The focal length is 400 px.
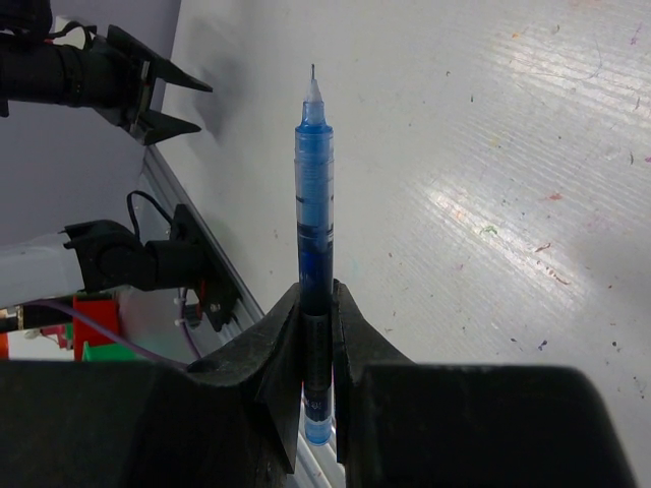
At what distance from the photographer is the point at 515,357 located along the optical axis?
22.5cm

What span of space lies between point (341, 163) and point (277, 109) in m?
0.114

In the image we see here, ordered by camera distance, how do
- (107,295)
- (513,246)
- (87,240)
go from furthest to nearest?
(107,295)
(87,240)
(513,246)

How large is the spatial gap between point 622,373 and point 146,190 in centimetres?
71.3

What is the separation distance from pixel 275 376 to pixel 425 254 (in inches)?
8.30

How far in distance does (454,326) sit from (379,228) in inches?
3.52

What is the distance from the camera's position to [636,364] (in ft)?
0.598

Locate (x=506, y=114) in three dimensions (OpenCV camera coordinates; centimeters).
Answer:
(9.8, -7.2, 22.5)

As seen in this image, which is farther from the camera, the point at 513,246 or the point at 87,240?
the point at 87,240

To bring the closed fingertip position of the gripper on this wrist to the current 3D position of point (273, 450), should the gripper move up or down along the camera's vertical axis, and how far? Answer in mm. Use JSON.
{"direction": "down", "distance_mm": 18}

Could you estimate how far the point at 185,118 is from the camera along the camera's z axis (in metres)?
0.576

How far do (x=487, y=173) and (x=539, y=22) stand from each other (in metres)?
0.082

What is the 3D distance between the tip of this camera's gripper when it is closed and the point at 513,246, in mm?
131

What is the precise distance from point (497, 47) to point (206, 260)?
402 millimetres

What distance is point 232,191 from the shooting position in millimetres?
473

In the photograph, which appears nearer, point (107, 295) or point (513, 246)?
point (513, 246)

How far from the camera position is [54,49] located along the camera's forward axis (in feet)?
1.211

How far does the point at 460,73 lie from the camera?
24.5 centimetres

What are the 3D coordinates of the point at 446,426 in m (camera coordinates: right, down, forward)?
(0.009, 0.015, 0.032)

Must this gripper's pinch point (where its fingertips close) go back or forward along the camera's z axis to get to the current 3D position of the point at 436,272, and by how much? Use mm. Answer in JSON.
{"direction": "forward", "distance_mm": 113}

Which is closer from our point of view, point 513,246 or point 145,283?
point 513,246

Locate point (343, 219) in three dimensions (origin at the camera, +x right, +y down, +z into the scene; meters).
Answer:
(0.008, -0.019, 0.329)

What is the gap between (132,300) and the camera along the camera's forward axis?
79.9 cm

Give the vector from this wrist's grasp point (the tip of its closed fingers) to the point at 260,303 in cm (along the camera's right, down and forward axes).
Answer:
(-7.3, 4.8, 28.2)

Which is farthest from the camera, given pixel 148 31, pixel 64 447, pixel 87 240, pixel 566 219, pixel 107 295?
pixel 107 295

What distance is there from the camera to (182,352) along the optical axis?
603 mm

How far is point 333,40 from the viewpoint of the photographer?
1.090 feet
